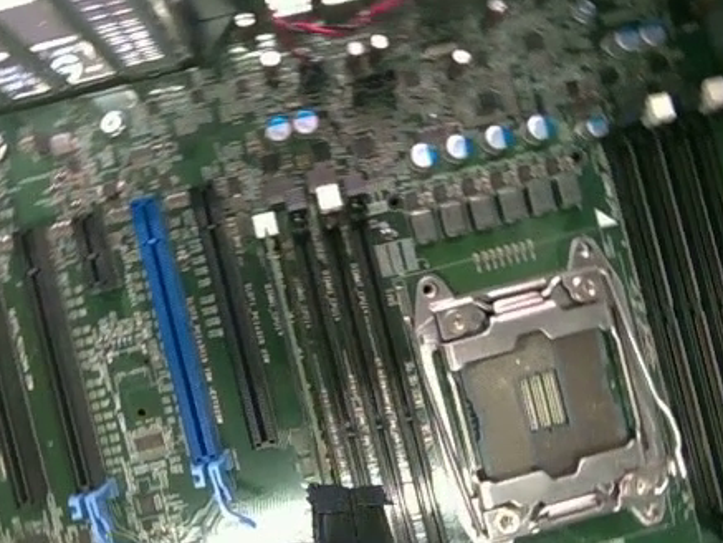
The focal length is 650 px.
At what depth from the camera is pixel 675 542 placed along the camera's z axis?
23.6cm

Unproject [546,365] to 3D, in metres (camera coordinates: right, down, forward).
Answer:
(0.064, 0.032, 0.230)

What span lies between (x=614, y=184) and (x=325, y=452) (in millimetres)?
138

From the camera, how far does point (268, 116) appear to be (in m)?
0.226

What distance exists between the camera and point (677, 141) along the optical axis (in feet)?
0.765

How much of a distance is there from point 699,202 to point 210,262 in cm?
17.0

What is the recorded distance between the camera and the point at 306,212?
22.1 centimetres

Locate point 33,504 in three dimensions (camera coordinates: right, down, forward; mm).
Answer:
(-112, 80, 215)

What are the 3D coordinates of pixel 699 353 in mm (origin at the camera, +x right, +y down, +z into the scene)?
(116, 28, 233)

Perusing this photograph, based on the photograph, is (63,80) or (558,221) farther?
(558,221)

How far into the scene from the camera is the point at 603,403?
23.1 cm

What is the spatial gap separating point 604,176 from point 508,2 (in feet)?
0.231

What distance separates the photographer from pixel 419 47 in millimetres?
231

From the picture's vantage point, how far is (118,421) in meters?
0.220

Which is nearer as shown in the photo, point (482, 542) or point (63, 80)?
point (63, 80)

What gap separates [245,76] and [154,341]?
0.098 meters

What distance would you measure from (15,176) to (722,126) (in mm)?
249

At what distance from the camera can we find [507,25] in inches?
9.20

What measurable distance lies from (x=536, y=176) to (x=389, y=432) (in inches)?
4.06

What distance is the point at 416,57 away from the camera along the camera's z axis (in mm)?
230
